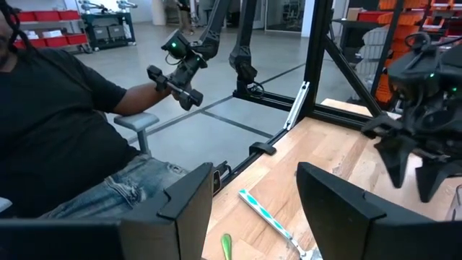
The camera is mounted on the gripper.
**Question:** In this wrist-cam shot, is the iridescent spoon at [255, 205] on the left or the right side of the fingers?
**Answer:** right

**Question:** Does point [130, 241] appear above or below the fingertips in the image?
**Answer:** below

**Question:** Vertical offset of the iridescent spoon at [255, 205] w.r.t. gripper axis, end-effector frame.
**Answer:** 20 cm down

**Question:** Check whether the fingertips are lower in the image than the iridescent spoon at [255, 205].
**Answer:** no

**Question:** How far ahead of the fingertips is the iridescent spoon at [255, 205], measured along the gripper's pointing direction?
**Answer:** about 23 cm

